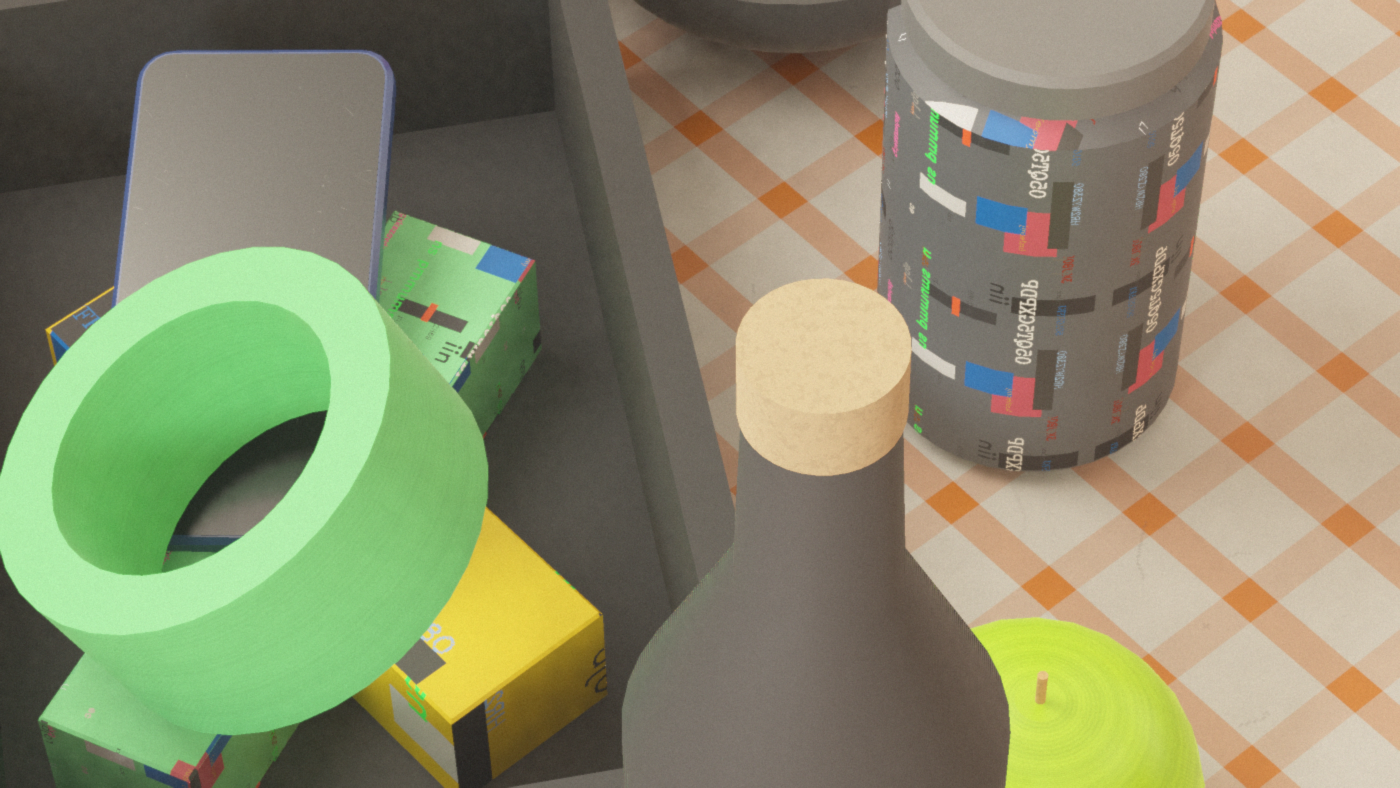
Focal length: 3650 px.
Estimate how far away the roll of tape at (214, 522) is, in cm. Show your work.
Real size ≈ 10.4 cm
Edge pixels: (86, 652), (404, 333)
Size in the image = √((404 - 86)² + (652 - 333)²) = 450 px
Distance = focal length · real size / size in the image = 3650 · 10.4 / 450 = 84.4 cm
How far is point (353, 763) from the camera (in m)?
0.926
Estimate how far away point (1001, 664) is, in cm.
85.6
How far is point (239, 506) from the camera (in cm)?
91.8
